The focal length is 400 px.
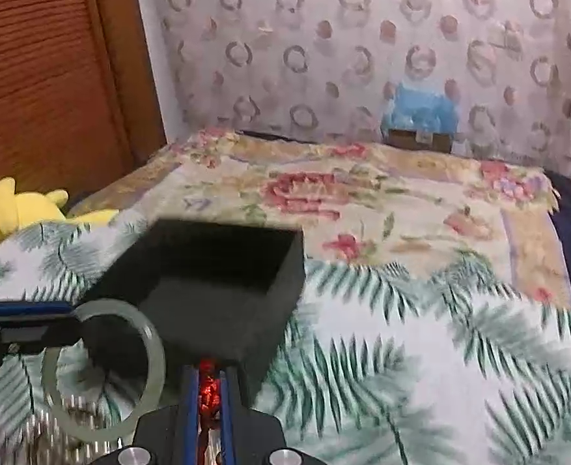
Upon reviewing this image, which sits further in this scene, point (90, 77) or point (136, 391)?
point (90, 77)

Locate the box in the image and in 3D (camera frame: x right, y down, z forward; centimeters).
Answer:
[211,285], at (-6.3, 4.6, 34.0)

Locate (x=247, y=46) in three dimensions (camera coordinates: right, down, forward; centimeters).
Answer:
(-16.8, -101.2, 201.3)

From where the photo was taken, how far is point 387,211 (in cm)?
103.9

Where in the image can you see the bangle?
(156,364)

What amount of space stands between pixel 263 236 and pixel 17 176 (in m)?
0.98

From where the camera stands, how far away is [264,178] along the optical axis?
1.27 m

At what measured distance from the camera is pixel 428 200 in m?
1.08

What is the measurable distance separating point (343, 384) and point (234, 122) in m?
2.19

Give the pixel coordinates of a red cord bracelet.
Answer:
(208, 393)

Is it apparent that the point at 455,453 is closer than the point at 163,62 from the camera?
Yes

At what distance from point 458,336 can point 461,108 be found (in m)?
1.86

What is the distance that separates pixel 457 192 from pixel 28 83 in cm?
128.5

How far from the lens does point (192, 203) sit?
1126 mm

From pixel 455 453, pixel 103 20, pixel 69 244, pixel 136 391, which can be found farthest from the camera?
pixel 103 20

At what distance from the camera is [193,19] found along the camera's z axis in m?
2.01

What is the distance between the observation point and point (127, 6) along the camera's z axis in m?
1.91

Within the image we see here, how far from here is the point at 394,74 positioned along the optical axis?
1867 mm

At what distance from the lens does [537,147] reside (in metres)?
1.70

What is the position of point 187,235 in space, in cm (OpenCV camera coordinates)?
(-8.2, 0.2, 33.0)
